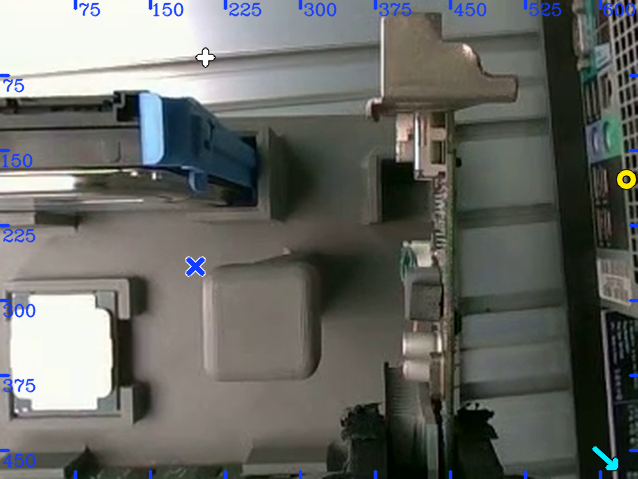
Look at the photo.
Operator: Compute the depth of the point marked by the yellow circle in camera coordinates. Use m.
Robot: 0.253m
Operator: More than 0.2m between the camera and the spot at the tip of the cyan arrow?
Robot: Yes
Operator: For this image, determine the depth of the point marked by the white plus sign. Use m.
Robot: 0.324m
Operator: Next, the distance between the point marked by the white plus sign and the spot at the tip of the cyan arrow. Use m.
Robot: 0.260m
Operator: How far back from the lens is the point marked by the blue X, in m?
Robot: 0.321m
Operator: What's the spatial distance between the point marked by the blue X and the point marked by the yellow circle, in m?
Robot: 0.188m
